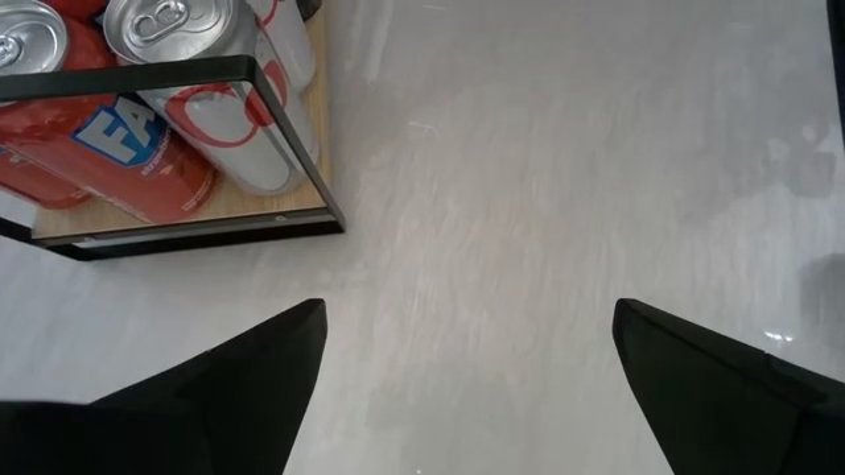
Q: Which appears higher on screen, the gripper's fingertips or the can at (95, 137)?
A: The can at (95, 137)
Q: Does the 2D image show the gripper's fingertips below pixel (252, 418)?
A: No
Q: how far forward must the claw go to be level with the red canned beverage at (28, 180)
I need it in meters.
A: 0.138 meters
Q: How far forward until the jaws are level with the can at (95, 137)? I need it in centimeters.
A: 9.6 centimeters
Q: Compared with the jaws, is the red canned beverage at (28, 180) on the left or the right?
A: Left
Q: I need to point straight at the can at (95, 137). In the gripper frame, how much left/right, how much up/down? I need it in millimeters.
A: Left 158 millimeters, then up 35 millimeters
